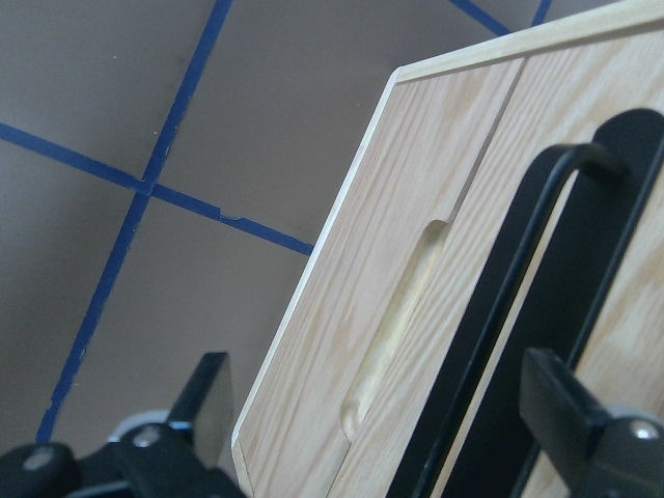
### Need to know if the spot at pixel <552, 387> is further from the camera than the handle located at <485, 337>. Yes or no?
no

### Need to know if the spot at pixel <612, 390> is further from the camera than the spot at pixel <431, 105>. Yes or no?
no

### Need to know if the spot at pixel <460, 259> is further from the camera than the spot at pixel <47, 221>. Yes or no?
no

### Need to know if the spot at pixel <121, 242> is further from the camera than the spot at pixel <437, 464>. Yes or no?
yes

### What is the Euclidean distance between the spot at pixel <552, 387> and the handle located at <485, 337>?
The distance is about 0.027 m.

